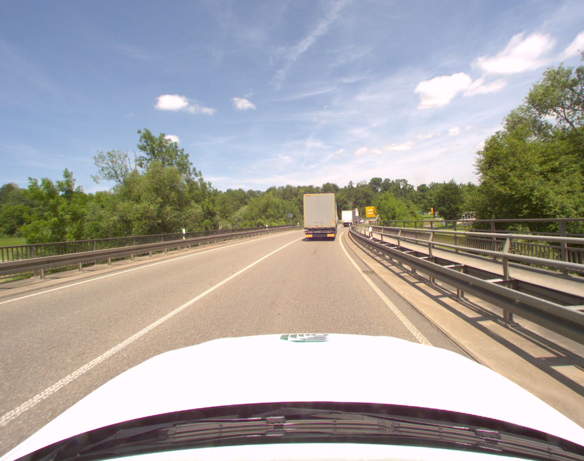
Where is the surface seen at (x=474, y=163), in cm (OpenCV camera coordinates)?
(1082, -393, 1712)

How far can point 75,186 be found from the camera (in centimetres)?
2217

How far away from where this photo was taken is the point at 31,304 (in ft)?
19.8

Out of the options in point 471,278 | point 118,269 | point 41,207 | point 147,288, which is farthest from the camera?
point 41,207

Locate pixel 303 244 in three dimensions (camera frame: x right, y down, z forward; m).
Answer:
(0.80, 0.94, 20.78)

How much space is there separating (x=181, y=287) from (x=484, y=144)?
60.9 feet

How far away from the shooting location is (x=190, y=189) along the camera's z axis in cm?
2924

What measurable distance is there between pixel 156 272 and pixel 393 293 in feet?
23.7

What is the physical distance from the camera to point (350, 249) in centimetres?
1642

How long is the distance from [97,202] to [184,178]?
396 inches

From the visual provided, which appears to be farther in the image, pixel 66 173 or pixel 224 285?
pixel 66 173

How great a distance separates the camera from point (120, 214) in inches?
893

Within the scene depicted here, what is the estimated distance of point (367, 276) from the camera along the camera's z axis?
835 centimetres

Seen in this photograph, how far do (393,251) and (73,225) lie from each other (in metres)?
24.4

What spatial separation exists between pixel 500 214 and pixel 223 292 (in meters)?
14.4

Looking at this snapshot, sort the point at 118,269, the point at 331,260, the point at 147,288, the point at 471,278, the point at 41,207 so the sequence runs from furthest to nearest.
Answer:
1. the point at 41,207
2. the point at 331,260
3. the point at 118,269
4. the point at 147,288
5. the point at 471,278

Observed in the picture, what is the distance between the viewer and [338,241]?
22.5 metres

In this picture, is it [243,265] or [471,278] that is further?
[243,265]

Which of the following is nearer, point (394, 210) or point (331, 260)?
point (331, 260)

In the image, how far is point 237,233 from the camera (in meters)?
25.5

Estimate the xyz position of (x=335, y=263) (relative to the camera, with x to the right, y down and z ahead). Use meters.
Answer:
(1.62, 1.21, 11.15)

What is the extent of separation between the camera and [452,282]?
15.8 ft

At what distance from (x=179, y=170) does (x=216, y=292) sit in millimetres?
25755
